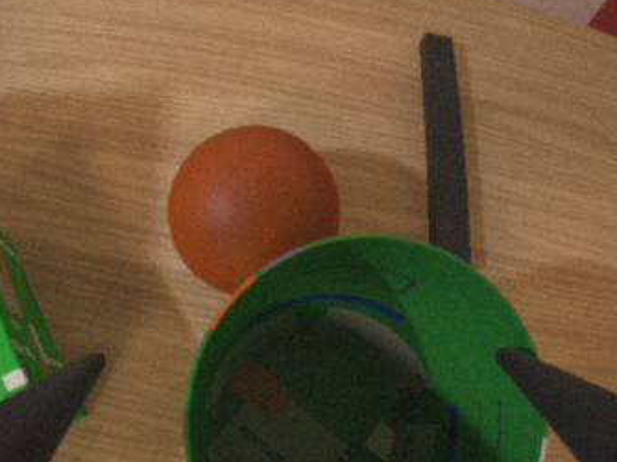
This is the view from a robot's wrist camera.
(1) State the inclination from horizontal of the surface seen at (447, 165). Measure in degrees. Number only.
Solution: 0
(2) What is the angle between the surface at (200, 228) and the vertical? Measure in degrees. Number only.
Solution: 41
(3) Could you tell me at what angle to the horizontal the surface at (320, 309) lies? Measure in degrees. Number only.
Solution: 87
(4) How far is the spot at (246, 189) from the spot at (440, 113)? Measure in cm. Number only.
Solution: 15.0
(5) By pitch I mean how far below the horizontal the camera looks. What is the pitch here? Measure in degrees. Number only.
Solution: 67
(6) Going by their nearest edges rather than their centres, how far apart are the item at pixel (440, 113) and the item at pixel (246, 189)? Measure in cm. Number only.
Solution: 5.9
